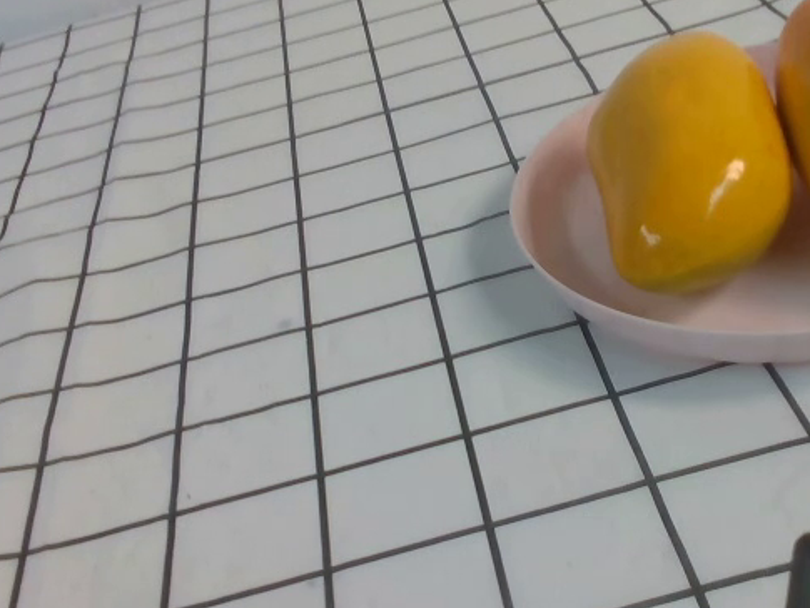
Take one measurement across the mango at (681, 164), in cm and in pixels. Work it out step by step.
Actual span ≈ 6.0 cm
Endpoints: (598, 185), (783, 140)
Span in pixels = sqrt((783 - 598)^2 + (185 - 140)^2) = 190 px
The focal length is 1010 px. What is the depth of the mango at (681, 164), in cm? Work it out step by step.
Depth = focal length * actual span / span in pixels = 1010 * 6.0 / 190 = 31.9 cm
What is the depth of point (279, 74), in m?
0.564
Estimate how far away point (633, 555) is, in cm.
27.4
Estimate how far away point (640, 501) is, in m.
0.287
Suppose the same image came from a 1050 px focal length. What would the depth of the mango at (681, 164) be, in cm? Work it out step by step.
Depth = focal length * actual span / span in pixels = 1050 * 6.0 / 190 = 33.2 cm
